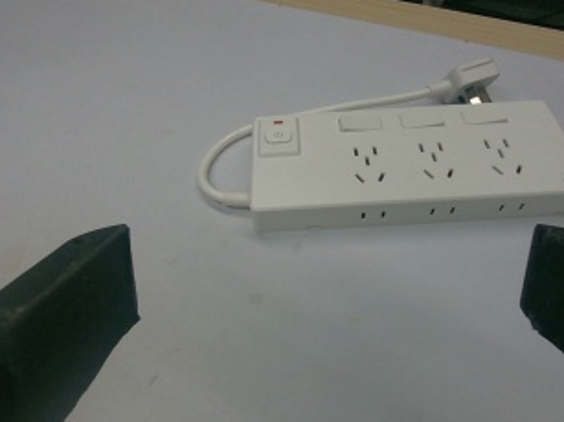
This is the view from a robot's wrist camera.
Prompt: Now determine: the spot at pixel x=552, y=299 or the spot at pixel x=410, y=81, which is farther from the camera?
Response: The spot at pixel x=410, y=81.

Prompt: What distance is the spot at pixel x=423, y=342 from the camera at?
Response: 214 millimeters.

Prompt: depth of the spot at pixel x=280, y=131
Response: 280 millimeters.

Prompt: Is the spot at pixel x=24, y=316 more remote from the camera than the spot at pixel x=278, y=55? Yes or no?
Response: No.

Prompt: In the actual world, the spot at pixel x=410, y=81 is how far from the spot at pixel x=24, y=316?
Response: 346 millimeters.

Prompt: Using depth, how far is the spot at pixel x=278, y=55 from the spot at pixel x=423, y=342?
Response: 288 millimeters.

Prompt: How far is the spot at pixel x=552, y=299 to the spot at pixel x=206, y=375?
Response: 175 millimeters.

